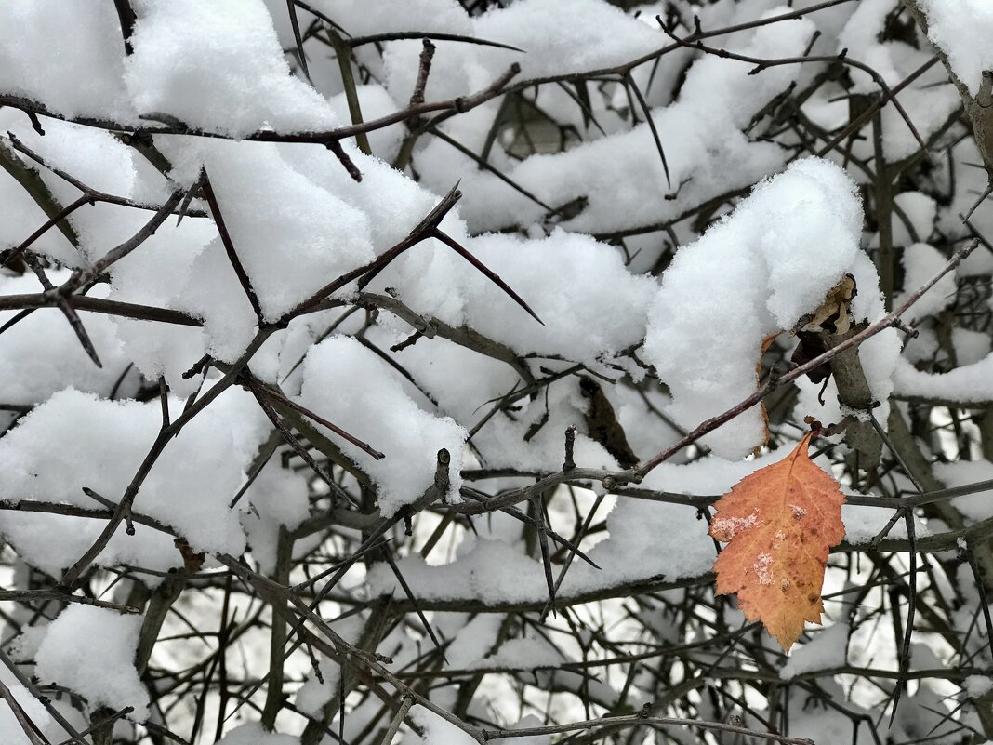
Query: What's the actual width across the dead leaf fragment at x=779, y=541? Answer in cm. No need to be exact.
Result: 4
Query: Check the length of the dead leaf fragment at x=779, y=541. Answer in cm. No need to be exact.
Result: 6
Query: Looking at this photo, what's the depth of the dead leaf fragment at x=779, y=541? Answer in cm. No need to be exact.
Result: 41
